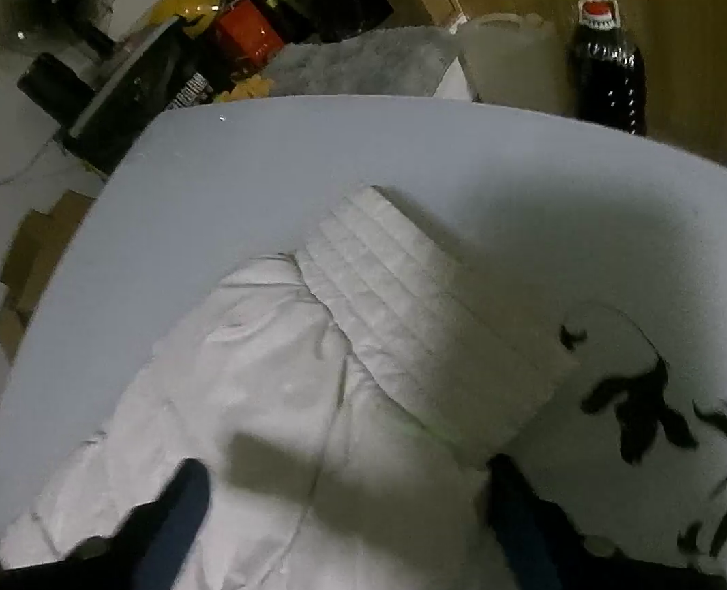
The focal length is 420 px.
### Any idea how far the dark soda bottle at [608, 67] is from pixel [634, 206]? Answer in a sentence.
My estimate is 0.972 metres.

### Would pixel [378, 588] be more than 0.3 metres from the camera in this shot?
No

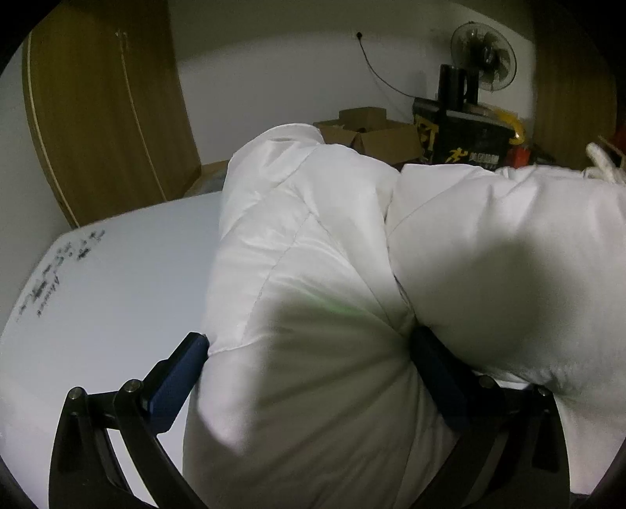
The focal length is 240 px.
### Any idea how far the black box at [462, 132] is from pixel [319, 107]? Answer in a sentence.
My estimate is 0.874 metres.

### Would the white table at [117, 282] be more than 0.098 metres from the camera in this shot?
Yes

